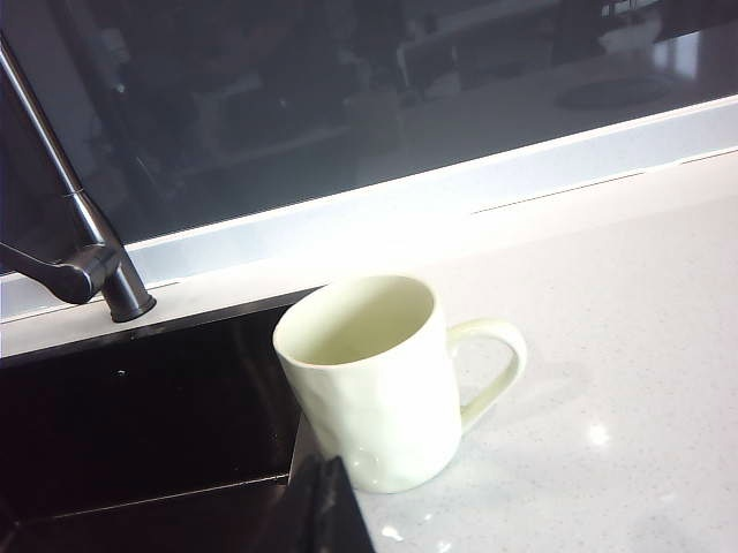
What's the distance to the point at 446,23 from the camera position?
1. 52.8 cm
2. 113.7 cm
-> 1. 52.8 cm
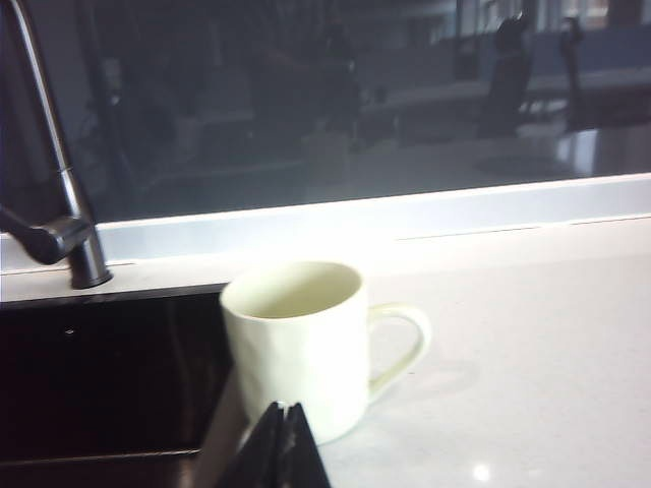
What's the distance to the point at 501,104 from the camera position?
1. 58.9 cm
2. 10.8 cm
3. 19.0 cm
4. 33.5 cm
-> 1. 58.9 cm
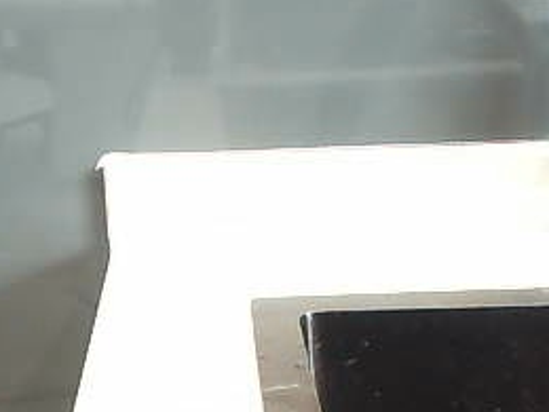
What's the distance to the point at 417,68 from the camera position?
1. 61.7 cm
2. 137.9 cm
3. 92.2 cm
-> 1. 61.7 cm
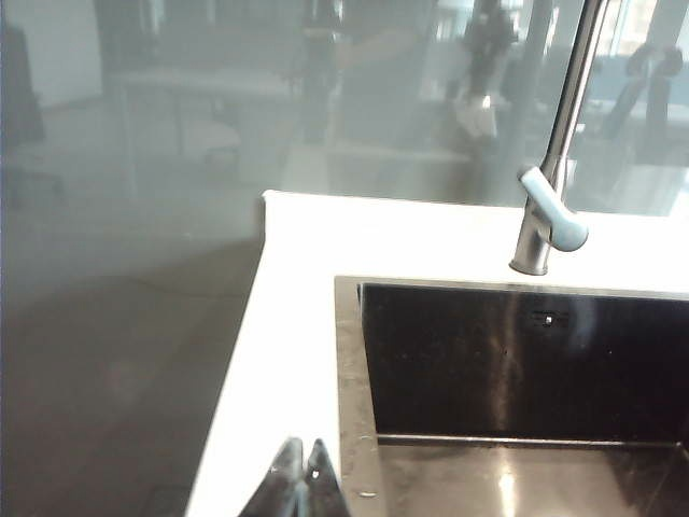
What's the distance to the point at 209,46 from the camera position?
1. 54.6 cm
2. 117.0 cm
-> 1. 54.6 cm
